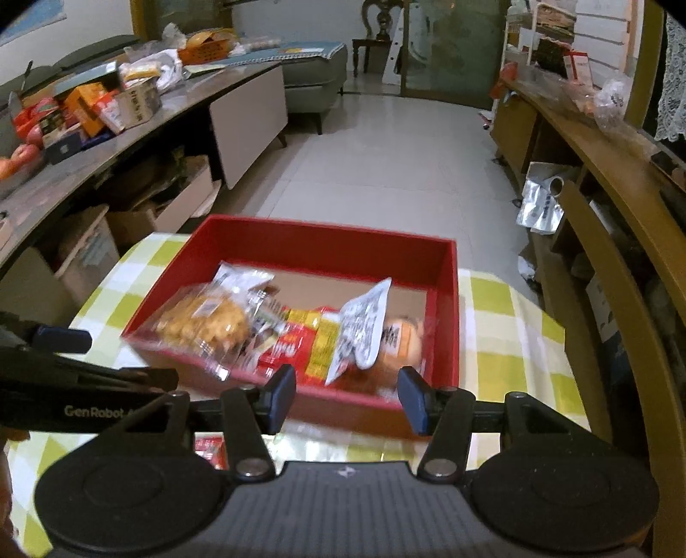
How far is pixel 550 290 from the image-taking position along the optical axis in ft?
1.82

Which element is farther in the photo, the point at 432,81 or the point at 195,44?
the point at 432,81

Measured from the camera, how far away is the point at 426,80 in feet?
6.47

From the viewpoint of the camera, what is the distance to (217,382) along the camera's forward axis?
0.24 metres

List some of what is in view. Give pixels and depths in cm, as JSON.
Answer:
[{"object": "long counter", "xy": [86, 163], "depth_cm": 39.4}, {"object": "white-wrapped bun", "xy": [369, 326], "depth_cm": 25.2}, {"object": "red packet", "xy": [210, 449], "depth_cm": 23.3}, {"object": "green-checked tablecloth", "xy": [506, 331], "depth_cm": 32.3}, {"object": "silver foil bag", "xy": [543, 206], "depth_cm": 68.3}, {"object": "red box", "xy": [317, 241], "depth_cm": 34.9}]

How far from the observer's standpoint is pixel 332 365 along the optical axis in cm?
26.3

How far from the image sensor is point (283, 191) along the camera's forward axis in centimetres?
104.3

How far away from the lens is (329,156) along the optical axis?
1.22 metres

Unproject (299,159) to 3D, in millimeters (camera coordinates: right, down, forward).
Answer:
(-189, -557, 1206)

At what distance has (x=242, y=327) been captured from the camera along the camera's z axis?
264 mm

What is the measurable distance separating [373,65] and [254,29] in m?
1.35

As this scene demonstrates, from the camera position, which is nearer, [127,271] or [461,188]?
[127,271]

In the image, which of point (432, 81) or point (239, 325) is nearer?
point (239, 325)

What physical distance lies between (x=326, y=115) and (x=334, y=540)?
1928 millimetres

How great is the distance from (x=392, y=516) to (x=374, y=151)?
138.4 centimetres

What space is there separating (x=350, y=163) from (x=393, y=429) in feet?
3.71

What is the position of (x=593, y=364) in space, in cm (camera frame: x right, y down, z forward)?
(44.3, 12.0, 43.7)

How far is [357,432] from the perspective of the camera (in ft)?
0.83
